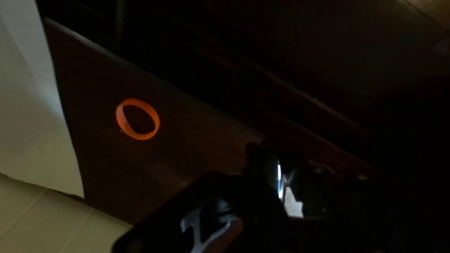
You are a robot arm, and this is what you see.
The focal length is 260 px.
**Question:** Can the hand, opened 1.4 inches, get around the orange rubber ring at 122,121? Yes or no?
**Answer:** No

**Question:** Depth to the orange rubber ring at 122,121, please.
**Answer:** About 13.4 inches

